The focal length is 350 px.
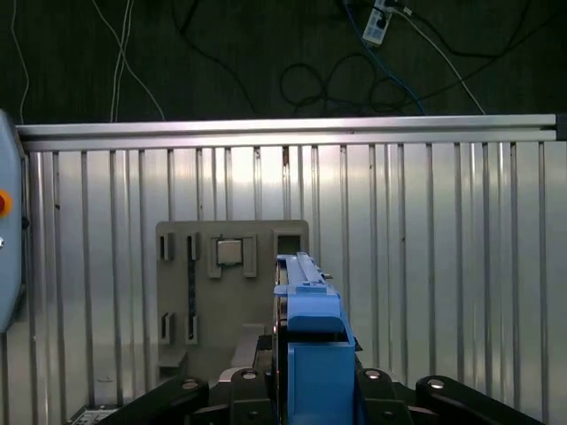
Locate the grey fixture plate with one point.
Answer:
(232, 302)

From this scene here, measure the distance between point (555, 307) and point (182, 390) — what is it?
0.573m

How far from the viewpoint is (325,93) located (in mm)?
1320

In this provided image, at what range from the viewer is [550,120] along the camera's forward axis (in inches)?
19.23

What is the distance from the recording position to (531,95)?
1.335m

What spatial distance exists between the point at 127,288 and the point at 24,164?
8.80 inches

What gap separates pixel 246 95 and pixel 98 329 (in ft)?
3.415

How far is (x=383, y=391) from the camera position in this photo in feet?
0.343

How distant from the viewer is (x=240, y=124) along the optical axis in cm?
48.6

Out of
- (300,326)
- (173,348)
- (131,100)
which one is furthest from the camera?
(131,100)

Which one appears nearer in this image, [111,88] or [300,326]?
[300,326]

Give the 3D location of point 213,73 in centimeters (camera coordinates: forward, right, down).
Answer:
(131.6, -25.7, -53.6)

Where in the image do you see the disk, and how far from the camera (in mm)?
[310,336], 120 mm

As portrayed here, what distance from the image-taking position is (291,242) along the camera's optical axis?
46.9cm

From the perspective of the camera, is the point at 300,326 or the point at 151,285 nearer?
the point at 300,326

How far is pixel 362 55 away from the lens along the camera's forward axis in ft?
4.323

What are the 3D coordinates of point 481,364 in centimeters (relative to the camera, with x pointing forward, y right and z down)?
(49.0, 28.2, 20.9)

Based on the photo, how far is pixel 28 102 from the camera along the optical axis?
4.377 feet

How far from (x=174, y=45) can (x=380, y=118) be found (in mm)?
1113
